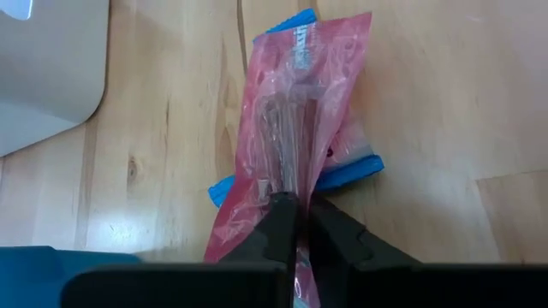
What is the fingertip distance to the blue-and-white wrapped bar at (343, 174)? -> Roughly 2.0 cm.
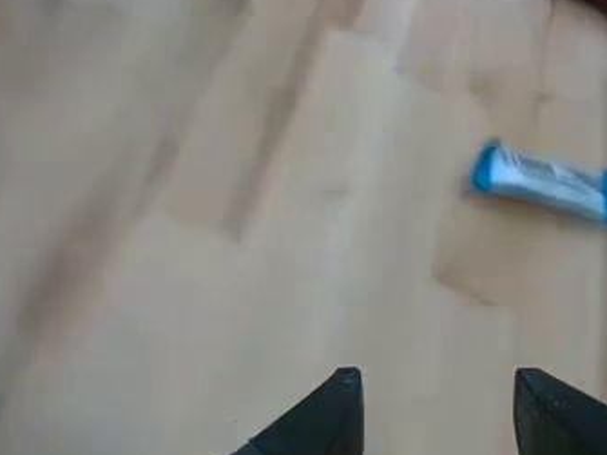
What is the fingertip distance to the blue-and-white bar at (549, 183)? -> Roughly 22.4 cm.
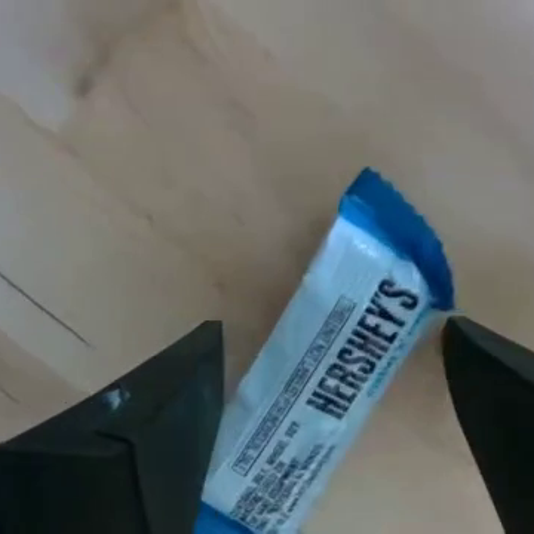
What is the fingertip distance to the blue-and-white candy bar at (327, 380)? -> Roughly 1.1 cm.
